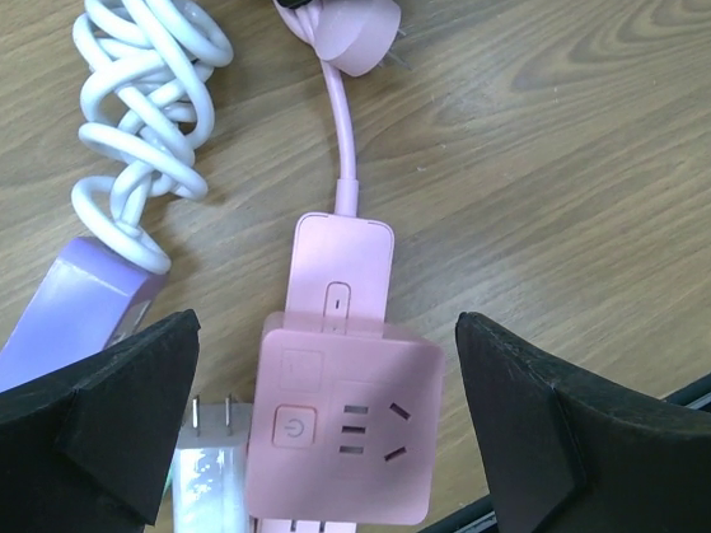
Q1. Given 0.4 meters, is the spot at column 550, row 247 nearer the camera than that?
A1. Yes

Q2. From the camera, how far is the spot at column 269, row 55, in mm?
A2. Approximately 238 millimeters

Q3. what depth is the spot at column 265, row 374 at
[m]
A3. Approximately 0.155 meters

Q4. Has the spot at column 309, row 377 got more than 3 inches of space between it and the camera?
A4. Yes

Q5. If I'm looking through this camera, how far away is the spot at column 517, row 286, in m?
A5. Approximately 0.258 meters

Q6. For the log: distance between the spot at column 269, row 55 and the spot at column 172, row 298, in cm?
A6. Approximately 12.5 centimeters

